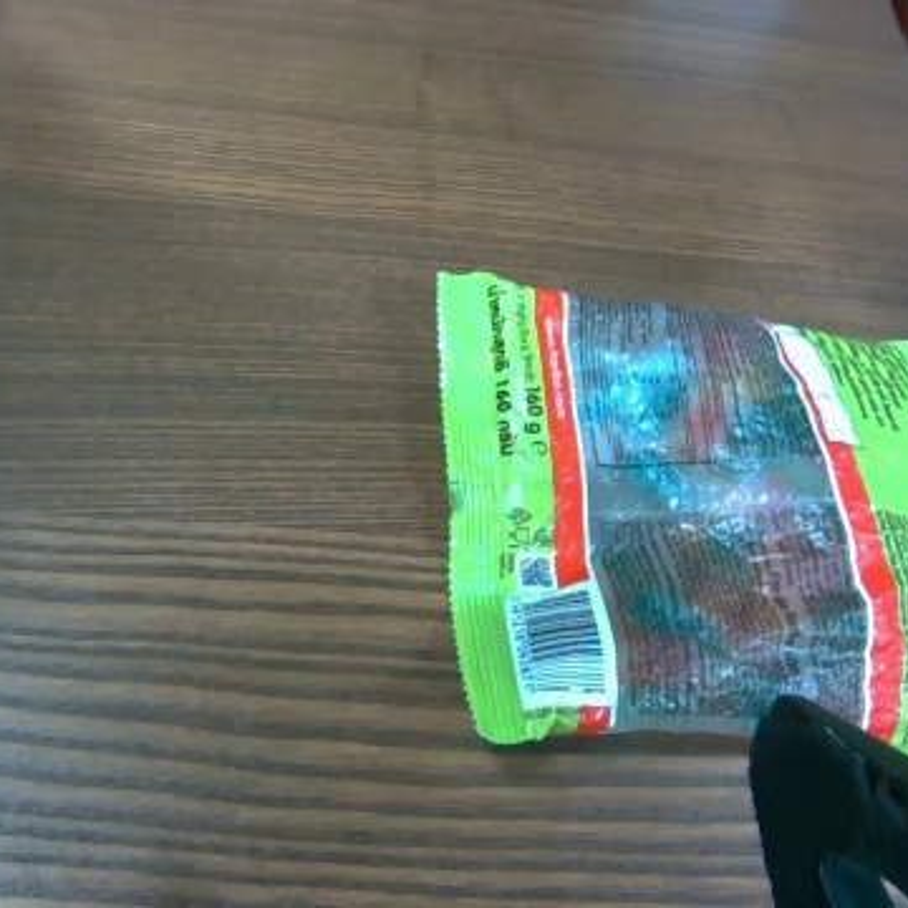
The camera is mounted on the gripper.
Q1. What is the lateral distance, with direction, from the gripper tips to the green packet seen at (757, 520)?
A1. Around 10.9 cm right.

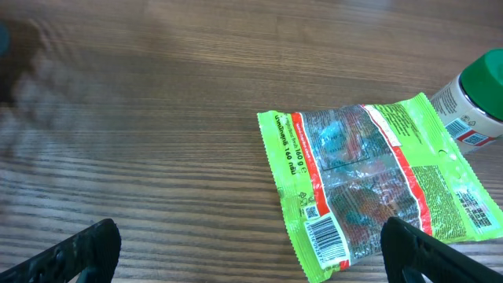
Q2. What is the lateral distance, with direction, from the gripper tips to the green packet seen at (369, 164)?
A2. Around 9.8 cm right.

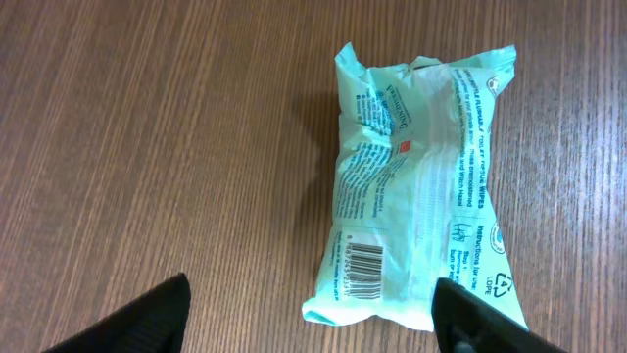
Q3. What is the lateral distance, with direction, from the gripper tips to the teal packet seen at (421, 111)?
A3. Around 4.3 cm right.

